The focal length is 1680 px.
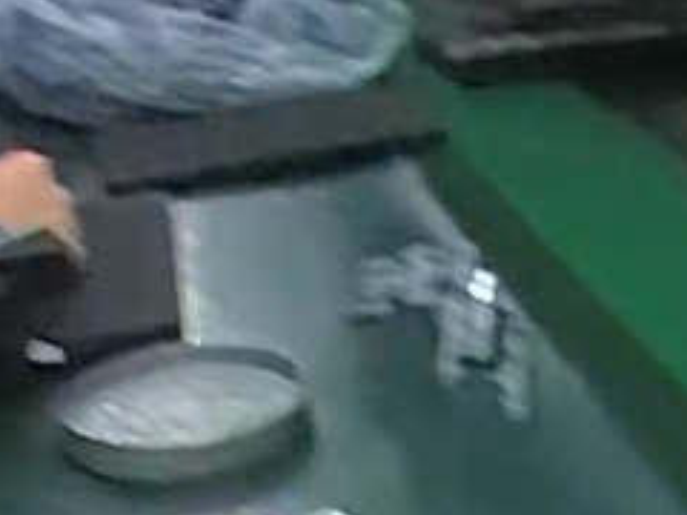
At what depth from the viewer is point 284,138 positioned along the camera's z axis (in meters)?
1.221

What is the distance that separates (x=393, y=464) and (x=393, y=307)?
0.182m

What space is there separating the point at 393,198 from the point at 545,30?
1.130 feet

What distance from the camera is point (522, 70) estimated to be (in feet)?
4.591

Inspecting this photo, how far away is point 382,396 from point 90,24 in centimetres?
57.0

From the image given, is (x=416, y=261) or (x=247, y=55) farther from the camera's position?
(x=247, y=55)

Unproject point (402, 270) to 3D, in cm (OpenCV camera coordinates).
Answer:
(3.2, 0.7, 93.7)

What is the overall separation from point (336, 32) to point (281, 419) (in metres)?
0.600

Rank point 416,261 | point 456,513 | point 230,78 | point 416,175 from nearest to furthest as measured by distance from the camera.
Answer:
point 456,513, point 416,261, point 416,175, point 230,78

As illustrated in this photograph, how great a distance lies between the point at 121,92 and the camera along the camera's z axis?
49.79 inches

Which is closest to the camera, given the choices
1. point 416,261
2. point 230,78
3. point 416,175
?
point 416,261

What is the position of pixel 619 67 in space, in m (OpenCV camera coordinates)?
(0.224, -0.155, 1.392)

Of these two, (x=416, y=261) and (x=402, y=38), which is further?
(x=402, y=38)

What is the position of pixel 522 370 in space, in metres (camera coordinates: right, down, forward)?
(0.086, 0.054, 0.819)

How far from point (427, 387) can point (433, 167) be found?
0.351m

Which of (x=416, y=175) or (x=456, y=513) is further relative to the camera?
(x=416, y=175)

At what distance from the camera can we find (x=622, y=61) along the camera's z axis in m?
1.388

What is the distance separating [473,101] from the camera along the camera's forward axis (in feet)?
4.333

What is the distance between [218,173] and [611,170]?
0.286 metres

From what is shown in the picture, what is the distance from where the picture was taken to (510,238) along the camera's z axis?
1027mm

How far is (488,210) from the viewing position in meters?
1.069

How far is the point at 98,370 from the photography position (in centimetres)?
82.2

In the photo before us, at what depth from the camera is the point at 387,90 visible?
1.243 meters
